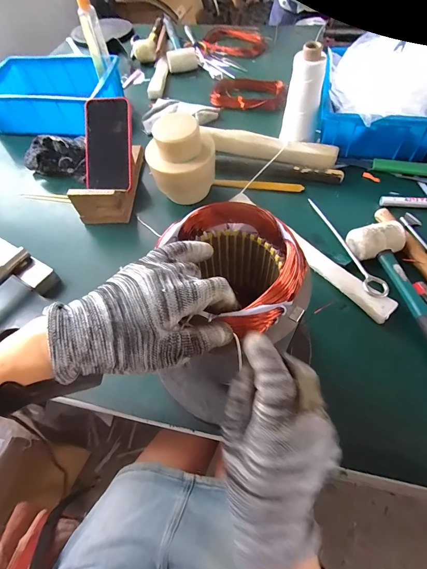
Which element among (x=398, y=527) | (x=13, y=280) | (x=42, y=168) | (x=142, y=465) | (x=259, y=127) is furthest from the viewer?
(x=398, y=527)

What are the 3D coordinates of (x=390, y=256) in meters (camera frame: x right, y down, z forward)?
(0.251, -0.040, 0.428)

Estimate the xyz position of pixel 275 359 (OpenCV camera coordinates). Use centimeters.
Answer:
(3.9, 4.8, 19.3)

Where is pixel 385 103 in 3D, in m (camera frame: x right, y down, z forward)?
(0.310, -0.326, 0.544)

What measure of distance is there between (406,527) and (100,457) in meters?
0.914

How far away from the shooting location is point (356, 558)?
84.0 cm

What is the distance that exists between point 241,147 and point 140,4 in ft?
4.415

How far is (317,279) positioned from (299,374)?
0.278 meters

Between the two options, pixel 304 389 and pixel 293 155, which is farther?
pixel 293 155

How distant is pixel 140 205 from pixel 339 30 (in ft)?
2.401

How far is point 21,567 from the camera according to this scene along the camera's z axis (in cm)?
46.2

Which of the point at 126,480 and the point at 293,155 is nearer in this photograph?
the point at 126,480

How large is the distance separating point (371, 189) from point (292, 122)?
0.192 m

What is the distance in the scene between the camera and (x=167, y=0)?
1.420m

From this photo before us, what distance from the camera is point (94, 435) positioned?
0.990 meters

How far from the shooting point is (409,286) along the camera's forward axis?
40.5 cm

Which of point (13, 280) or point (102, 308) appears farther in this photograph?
point (13, 280)

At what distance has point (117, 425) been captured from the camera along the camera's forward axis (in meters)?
1.006

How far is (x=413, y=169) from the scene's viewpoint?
544 mm

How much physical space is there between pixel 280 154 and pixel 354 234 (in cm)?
21.5

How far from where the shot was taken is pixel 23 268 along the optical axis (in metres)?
0.460

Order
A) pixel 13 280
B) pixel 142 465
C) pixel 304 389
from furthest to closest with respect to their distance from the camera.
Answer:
pixel 142 465 > pixel 13 280 > pixel 304 389

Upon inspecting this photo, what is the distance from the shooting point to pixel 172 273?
22.7 centimetres
